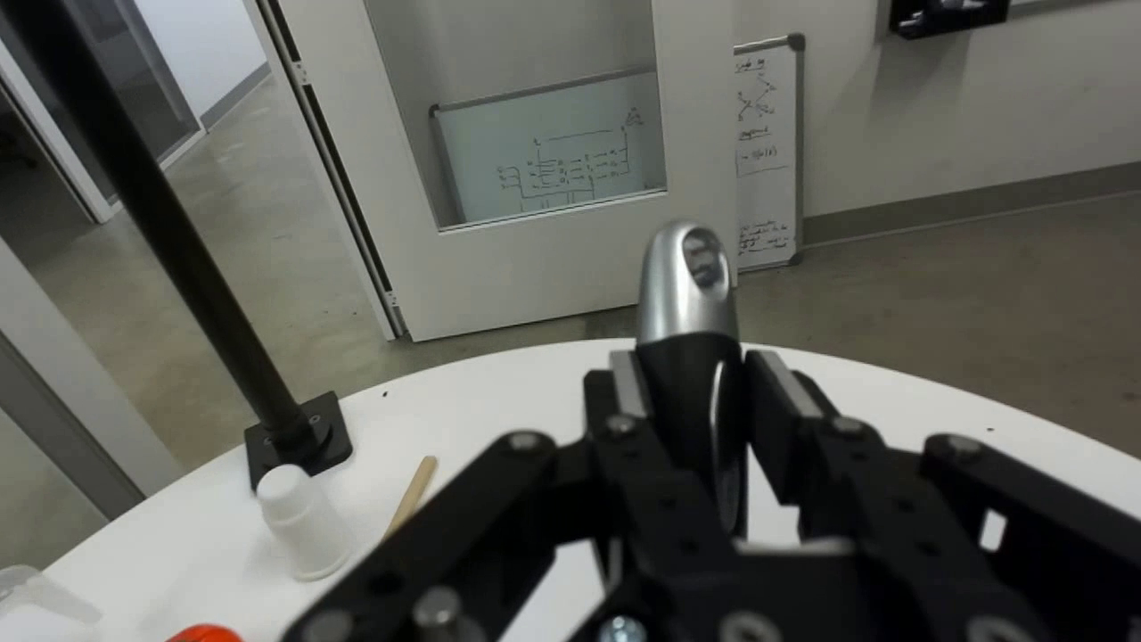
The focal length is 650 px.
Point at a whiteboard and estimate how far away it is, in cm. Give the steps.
Location: (548, 148)
Endpoints: (541, 88), (563, 208)
Size in the image = sqrt((563 - 541)^2 + (208 - 88)^2) = 122 px
True size ≈ 32.3 cm
Depth = focal length * true size / size in the image = 650 * 32.3 / 122 = 172.1 cm
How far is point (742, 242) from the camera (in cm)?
193.0
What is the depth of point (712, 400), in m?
0.153
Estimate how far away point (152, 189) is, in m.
0.384
